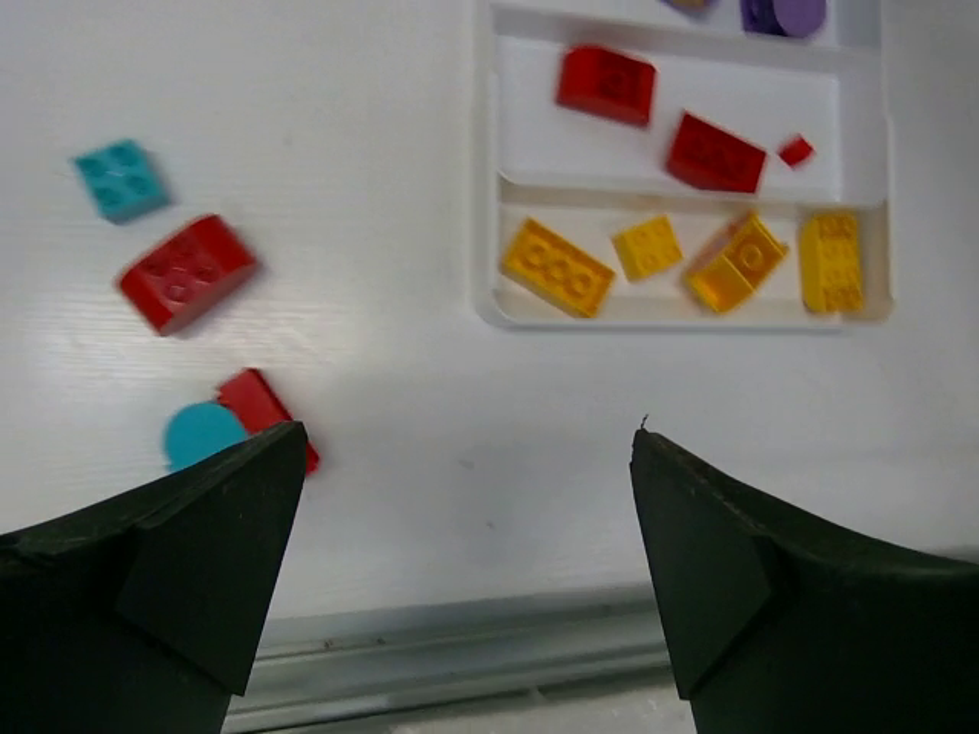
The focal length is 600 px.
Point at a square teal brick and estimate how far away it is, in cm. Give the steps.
Location: (120, 179)
Endpoints: (90, 196), (150, 166)
Size in pixels = √((150 − 90)² + (196 − 166)²) = 67 px
True size ≈ 3.2 cm
Distance from the camera = focal length × true size / size in pixels = 600 × 3.2 / 67 = 28.7 cm
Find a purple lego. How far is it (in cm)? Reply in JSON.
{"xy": [803, 23], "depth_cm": 37.4}
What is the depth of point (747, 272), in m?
0.365
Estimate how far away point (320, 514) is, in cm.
34.1
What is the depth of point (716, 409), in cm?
39.9
